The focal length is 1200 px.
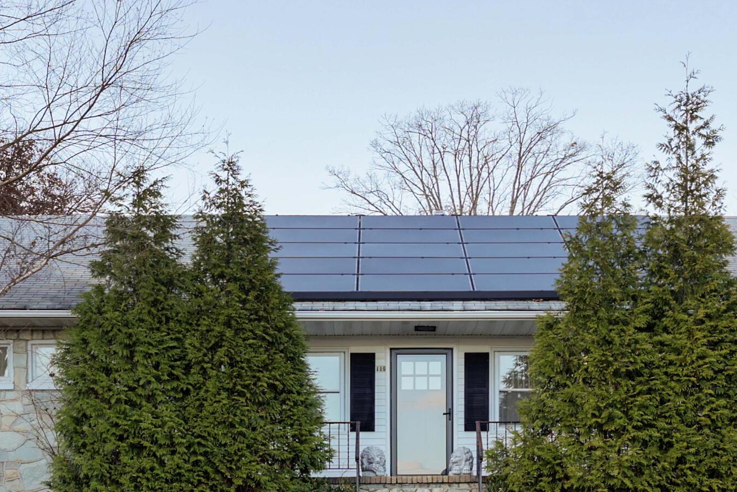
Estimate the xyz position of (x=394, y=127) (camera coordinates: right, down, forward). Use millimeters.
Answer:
(766, -3396, 34636)

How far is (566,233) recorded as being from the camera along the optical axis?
17.0m

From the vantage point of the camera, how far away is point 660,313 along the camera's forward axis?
14856 mm

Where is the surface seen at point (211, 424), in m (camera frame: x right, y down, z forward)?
(-1.89, 2.17, 14.64)

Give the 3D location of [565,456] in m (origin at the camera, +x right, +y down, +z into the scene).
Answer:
(2.40, 2.56, 14.39)

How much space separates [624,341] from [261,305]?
178 inches

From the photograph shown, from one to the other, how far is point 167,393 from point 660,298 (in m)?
6.22

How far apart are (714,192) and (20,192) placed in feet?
31.4

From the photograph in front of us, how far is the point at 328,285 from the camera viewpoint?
16388mm

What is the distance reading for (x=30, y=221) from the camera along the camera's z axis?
16675 mm

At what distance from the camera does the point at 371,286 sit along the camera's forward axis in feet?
53.2

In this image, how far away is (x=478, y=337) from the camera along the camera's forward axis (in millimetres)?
16753

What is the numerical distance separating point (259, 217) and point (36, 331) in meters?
3.56

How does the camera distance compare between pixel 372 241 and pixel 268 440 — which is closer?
pixel 268 440

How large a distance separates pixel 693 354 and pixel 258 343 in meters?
5.37

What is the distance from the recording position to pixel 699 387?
14.5 m

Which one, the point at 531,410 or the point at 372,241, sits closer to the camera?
the point at 531,410

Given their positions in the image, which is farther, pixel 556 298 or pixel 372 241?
pixel 372 241

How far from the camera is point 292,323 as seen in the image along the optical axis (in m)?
15.1

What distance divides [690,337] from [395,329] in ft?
13.4

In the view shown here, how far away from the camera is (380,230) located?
19.4m
